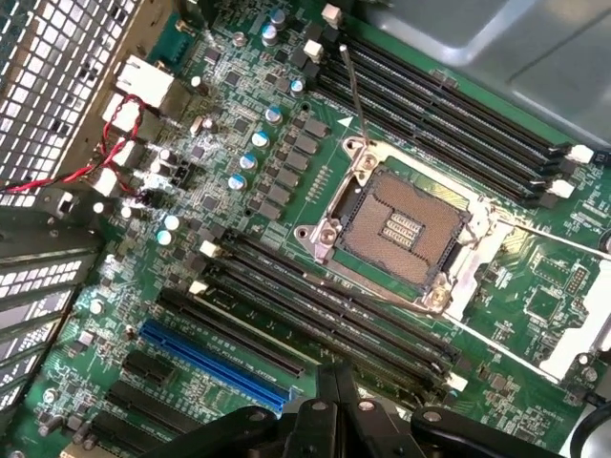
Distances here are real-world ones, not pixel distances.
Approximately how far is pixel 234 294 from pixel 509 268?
6.13 inches

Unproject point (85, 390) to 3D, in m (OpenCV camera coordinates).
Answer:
(-0.128, 0.092, 0.216)

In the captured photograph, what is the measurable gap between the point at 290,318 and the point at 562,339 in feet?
0.44

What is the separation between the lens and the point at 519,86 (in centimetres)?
19.5

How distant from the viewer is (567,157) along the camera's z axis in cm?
19.6

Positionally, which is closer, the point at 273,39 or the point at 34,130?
the point at 34,130

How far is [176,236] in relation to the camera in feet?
0.70

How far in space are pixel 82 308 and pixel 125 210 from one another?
6.6 centimetres

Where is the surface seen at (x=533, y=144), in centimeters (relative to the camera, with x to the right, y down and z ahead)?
(12.5, -4.9, 20.4)

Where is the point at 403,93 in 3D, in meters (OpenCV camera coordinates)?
(0.054, -0.076, 0.205)

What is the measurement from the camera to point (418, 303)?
8.39 inches

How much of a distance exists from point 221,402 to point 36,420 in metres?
0.11

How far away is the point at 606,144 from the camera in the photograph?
20.1 cm

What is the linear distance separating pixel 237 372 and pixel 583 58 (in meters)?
0.22

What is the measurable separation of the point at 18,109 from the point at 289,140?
12.2cm

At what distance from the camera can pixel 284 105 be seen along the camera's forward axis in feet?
0.69

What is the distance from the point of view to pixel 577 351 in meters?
0.16

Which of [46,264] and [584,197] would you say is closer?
[46,264]

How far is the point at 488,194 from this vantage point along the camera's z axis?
211 mm

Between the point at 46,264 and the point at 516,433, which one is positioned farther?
the point at 516,433

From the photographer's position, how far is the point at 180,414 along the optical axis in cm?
21.5
